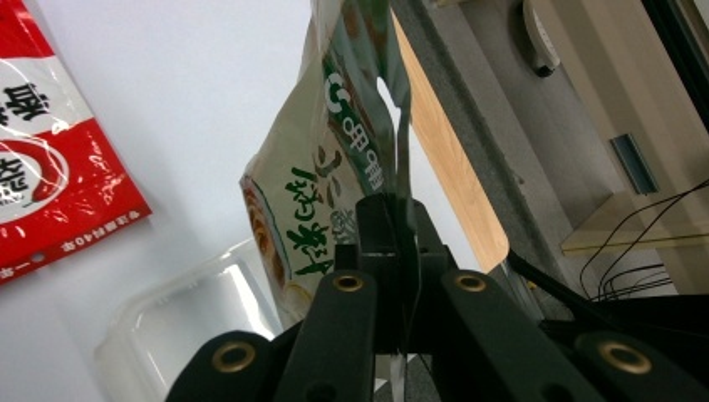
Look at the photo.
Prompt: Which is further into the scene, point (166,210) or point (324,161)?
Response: point (166,210)

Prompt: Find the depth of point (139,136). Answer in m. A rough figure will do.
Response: 0.32

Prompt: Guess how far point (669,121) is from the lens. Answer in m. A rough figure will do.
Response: 1.08

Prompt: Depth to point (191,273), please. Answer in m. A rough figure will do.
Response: 0.32

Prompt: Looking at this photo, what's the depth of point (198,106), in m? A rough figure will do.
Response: 0.35

